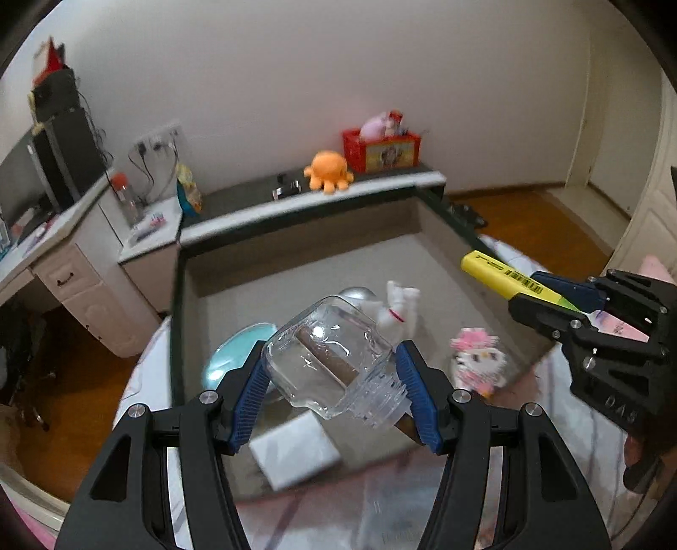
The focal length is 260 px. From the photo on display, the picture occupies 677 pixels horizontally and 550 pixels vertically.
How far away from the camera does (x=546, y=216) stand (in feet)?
5.155

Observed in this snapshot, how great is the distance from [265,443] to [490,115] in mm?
1960

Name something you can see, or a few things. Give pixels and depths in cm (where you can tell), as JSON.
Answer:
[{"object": "teal lidded container", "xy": [237, 351], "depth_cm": 17.9}, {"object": "dark-rimmed pink box", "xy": [296, 271], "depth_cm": 27.8}, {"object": "pink doll", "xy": [476, 364], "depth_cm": 16.6}, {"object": "white block", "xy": [296, 451], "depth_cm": 13.9}, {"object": "clear glass jar", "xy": [330, 366]}]

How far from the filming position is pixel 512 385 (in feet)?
0.565

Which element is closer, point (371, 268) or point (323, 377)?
point (323, 377)

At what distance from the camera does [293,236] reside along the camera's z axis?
27.0cm

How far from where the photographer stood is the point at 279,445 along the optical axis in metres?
0.142

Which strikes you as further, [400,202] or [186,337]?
[400,202]

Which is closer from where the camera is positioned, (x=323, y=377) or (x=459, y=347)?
(x=323, y=377)

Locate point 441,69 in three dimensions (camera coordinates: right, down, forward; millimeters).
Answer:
(592, -1129, 976)

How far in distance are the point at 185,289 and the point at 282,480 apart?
0.186m

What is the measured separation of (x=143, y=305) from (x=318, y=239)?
41.37 inches

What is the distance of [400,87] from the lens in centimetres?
102.4

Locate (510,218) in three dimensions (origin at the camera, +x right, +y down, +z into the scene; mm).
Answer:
(1296, -439, 1535)

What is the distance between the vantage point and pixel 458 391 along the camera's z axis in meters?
0.075

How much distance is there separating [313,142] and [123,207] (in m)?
0.942

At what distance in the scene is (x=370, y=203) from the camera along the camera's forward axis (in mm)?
279

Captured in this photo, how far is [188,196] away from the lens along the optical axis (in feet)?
3.029
